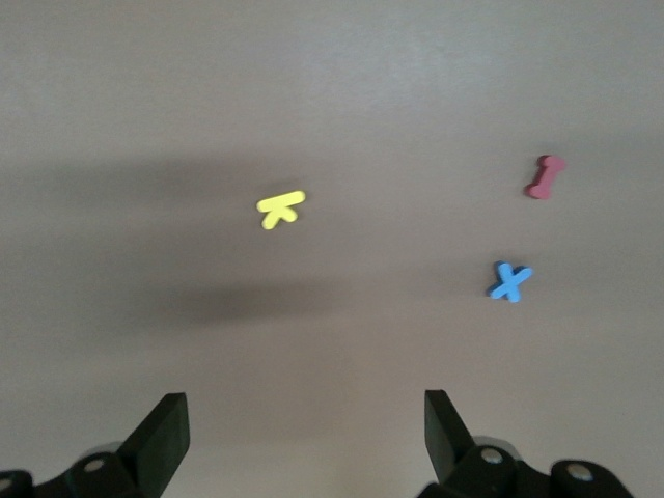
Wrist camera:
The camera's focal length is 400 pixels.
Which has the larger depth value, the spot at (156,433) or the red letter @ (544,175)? the red letter @ (544,175)
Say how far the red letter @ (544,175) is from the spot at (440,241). 0.090m
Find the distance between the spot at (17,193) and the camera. 0.275m
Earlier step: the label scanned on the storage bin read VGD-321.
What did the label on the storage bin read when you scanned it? The storage bin's label read VGD-321.
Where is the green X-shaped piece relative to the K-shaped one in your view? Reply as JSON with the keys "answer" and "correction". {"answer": "to the right of the K-shaped piece and lower in view", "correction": "the X-shaped piece is blue, not green"}
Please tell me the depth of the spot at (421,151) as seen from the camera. 0.292m
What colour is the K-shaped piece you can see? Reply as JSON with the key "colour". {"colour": "yellow"}
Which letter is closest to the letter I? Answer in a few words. The letter X
